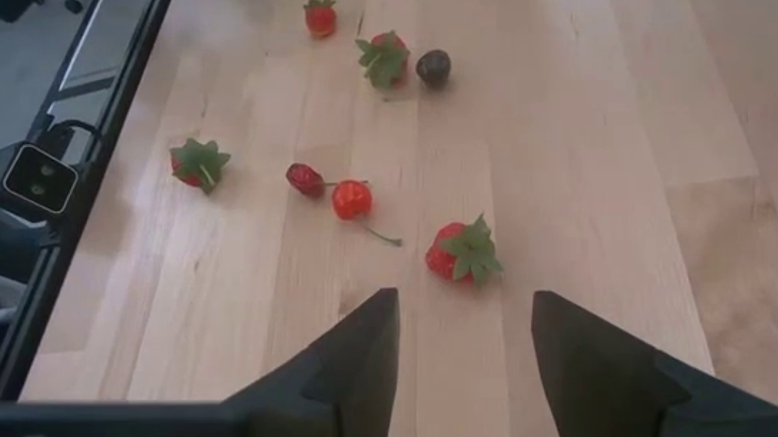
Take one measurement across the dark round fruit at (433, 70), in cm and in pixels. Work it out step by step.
True span: about 2.5 cm
Edges: (433, 50), (433, 89)
Apparent span = 89 - 50 = 39 px
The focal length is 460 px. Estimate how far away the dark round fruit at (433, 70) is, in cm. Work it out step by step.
Distance from the camera = focal length * true span / apparent span = 460 * 2.5 / 39 = 29.5 cm
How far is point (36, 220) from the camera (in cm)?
34.9
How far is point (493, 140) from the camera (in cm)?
29.5
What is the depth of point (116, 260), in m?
0.340
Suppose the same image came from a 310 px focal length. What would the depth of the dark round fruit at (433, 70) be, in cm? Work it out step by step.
Distance from the camera = focal length * true span / apparent span = 310 * 2.5 / 39 = 19.9 cm
